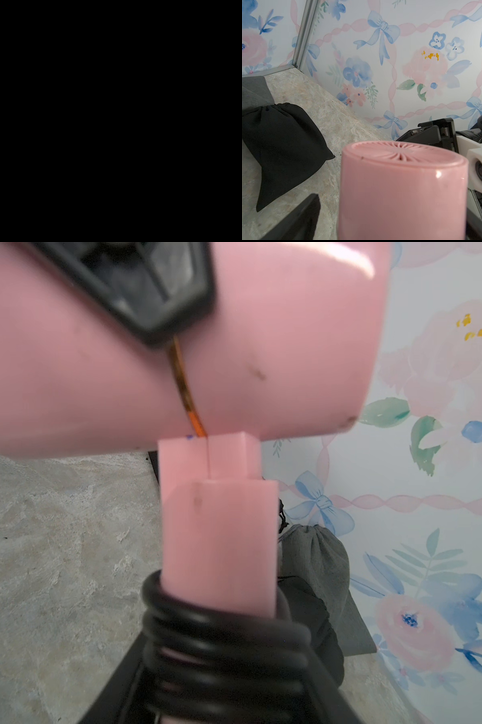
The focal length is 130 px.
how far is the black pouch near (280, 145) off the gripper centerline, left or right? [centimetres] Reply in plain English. Approximately 21.6cm left.
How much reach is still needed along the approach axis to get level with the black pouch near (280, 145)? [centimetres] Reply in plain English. 17.4cm ahead.
